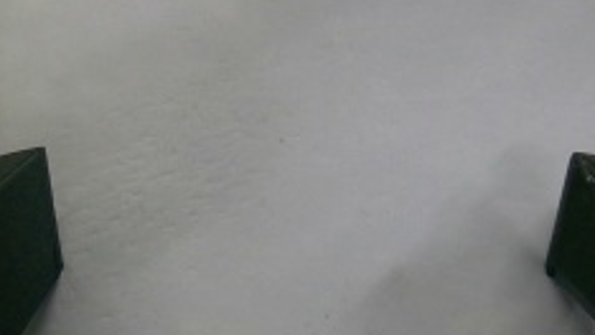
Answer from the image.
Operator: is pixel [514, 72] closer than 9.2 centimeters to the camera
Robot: No
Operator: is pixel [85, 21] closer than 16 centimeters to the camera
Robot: Yes
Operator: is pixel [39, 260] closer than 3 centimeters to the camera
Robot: No
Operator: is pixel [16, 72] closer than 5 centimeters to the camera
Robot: No
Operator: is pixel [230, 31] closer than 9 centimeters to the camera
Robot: No
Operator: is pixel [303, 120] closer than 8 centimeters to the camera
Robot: No
